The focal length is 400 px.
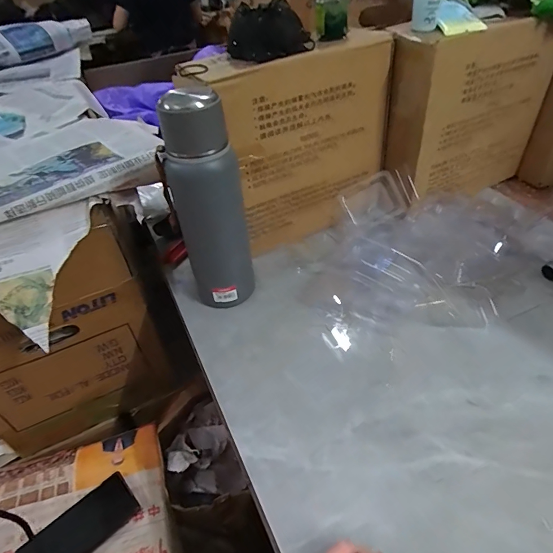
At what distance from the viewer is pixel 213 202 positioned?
473 mm

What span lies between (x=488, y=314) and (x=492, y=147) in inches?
13.17

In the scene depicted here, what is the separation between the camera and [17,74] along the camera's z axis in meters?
1.14

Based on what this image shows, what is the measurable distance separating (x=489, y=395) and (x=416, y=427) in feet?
0.31

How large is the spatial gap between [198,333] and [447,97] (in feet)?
1.57

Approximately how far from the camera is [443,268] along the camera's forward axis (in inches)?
23.64

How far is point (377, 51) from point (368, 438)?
503mm

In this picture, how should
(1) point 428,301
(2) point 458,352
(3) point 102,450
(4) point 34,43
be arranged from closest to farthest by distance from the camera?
1. (2) point 458,352
2. (1) point 428,301
3. (3) point 102,450
4. (4) point 34,43

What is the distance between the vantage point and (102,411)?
2.629 feet

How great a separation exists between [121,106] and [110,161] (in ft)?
1.89

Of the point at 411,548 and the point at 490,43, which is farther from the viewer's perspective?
the point at 490,43

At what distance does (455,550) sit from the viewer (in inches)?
13.10

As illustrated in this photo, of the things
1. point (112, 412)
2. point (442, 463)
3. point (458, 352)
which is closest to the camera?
point (442, 463)

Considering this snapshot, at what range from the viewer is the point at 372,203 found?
70.1 centimetres

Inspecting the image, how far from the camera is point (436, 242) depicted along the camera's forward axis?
61.6 cm

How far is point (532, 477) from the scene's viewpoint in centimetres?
36.8

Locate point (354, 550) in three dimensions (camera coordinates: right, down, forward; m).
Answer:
(0.060, 0.212, 0.308)

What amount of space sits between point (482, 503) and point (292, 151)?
47.1cm

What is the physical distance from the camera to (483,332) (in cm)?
50.1

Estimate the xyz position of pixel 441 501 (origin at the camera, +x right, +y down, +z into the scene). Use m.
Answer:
(0.150, 0.204, 0.362)

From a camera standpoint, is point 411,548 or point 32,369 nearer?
point 411,548

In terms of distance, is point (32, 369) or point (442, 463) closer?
point (442, 463)

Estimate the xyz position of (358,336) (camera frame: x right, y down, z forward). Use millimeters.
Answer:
(103, 75, 503)
